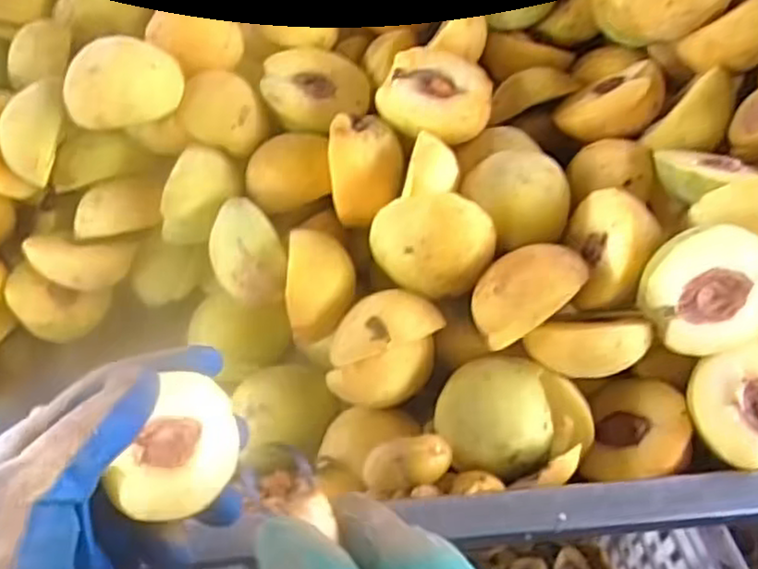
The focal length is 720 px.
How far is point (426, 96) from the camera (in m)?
0.433
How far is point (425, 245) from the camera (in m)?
0.375
